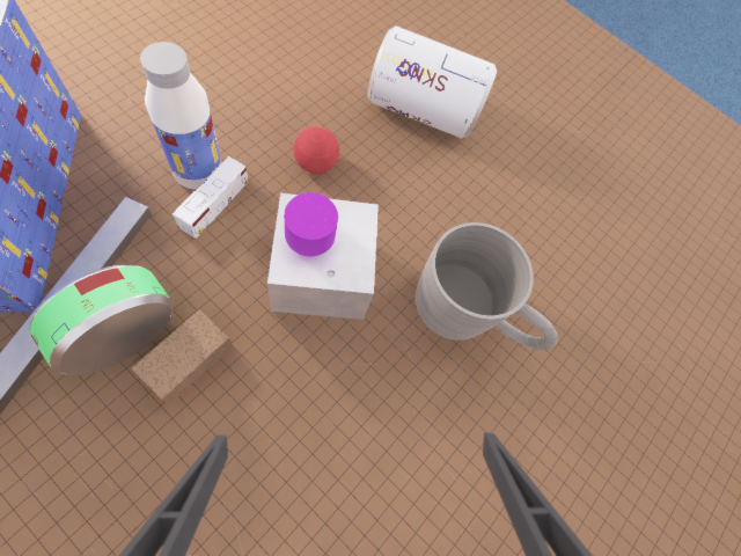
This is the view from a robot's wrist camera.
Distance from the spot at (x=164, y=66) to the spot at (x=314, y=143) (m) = 0.136 meters
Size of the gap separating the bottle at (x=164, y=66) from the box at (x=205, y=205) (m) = 0.004 meters
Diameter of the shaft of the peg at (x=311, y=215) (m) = 0.039 meters
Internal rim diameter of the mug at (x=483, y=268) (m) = 0.075 meters
